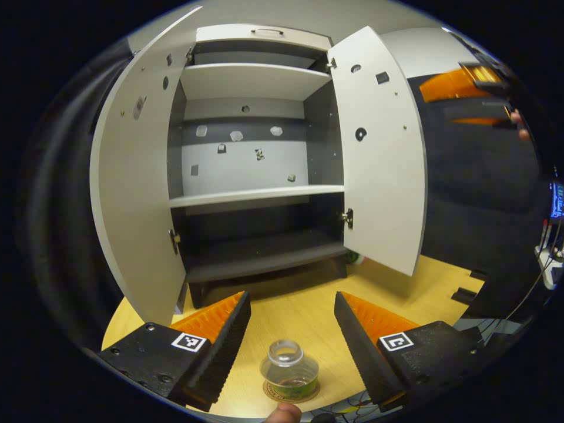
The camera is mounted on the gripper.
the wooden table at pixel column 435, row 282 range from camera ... 403 millimetres
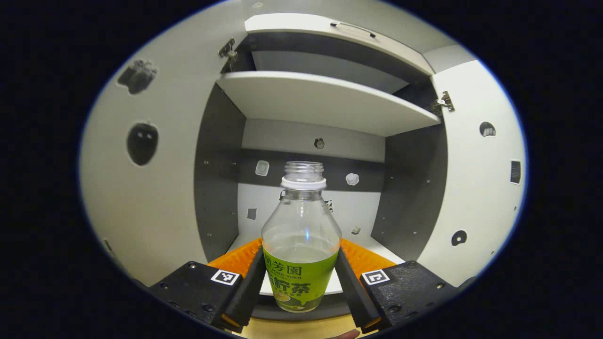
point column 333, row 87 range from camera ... 212 millimetres
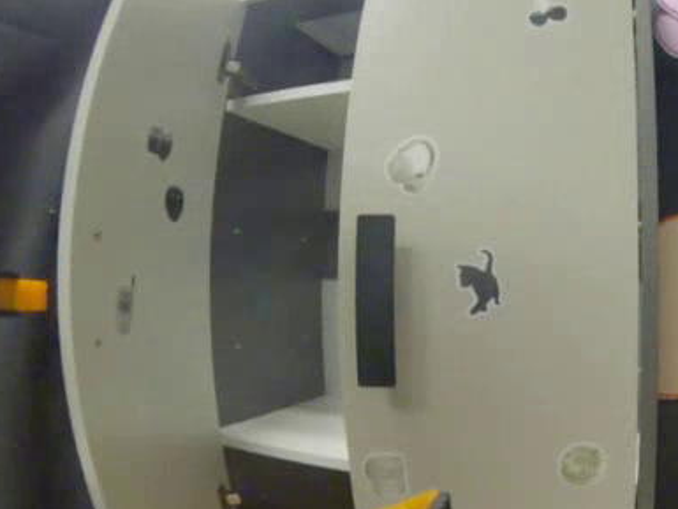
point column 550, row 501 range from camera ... 459 millimetres
